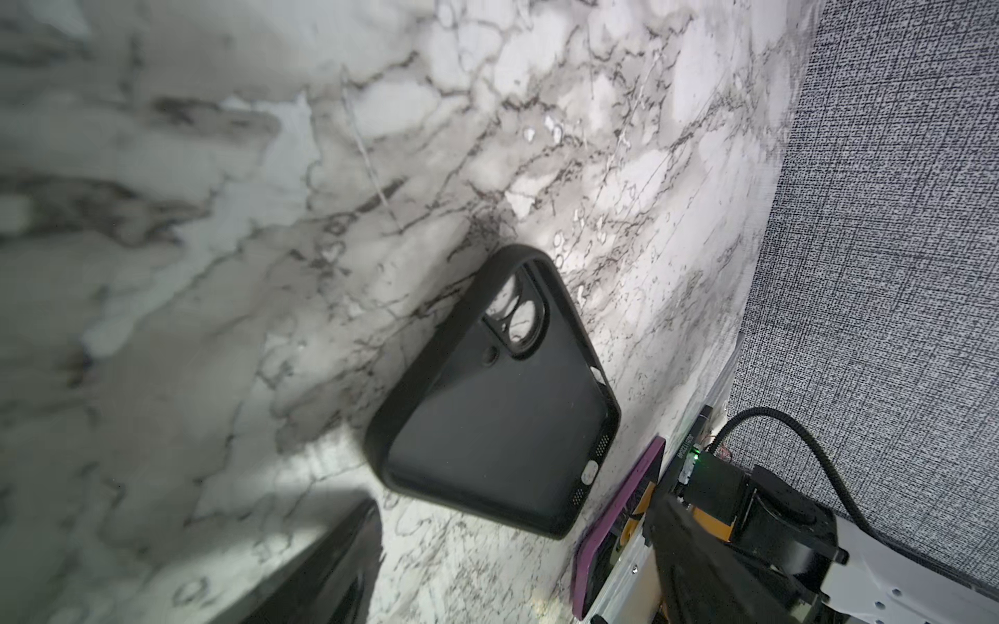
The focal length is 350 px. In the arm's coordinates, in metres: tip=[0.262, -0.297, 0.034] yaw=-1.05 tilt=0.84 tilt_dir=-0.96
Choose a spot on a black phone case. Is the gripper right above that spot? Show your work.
Black phone case: pixel (494, 421)
Spot straight below the gripper: (443, 466)
Gap right in the image ≈ 0.023 m
Gap up in the image ≈ 0.003 m
Image right, in the arm's axes = (cos(yaw), sin(yaw)) = (cos(-1.05), sin(-1.05)) = (0.498, -0.867)
Image up, in the arm's axes = (-sin(yaw), cos(yaw)) = (0.867, 0.498)
Move = gap right · image right + gap up · image up = 0.023 · (0.498, -0.867) + 0.003 · (0.867, 0.498) = (0.014, -0.018) m
New position = tip + move = (0.262, -0.297) + (0.014, -0.018) = (0.276, -0.315) m
Distance to move = √(0.014² + (-0.018)²) = 0.023 m
Lined up (within 0.02 m)? 0.023 ≥ 0.02, so no
